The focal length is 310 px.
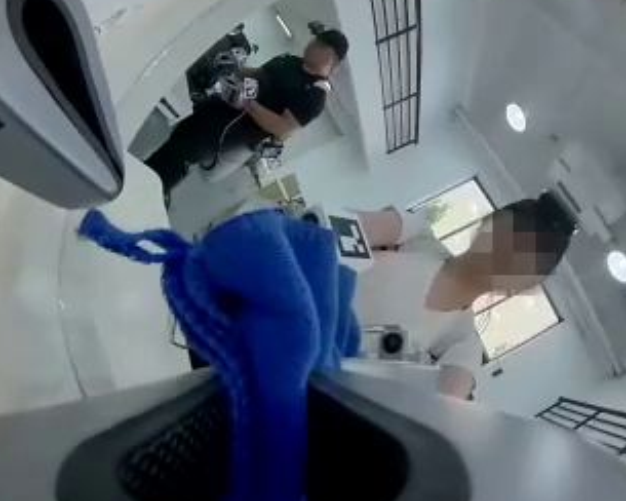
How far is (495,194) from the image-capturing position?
626.8cm

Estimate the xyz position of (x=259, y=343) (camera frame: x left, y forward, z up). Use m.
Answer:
(0.015, 0.087, -0.027)

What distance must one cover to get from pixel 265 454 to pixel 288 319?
39mm

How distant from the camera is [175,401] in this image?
0.253ft

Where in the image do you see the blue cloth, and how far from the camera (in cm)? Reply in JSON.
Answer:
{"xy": [265, 292], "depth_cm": 9.0}

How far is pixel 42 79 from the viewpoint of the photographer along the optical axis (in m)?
0.065

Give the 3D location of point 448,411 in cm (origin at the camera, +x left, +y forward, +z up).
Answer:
(-3.4, 7.2, -4.0)

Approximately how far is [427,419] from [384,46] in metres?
5.390

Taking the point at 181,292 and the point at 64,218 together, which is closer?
the point at 181,292

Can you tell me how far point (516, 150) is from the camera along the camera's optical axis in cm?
568.4

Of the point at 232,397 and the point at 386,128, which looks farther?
the point at 386,128

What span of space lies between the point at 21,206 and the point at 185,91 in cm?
161.7

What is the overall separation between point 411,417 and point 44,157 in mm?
126

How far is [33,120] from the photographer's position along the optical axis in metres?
0.063

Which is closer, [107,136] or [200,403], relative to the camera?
[200,403]

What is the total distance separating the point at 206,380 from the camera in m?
0.091

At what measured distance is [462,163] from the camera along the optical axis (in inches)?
262.22

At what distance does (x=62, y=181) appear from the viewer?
8.5 centimetres
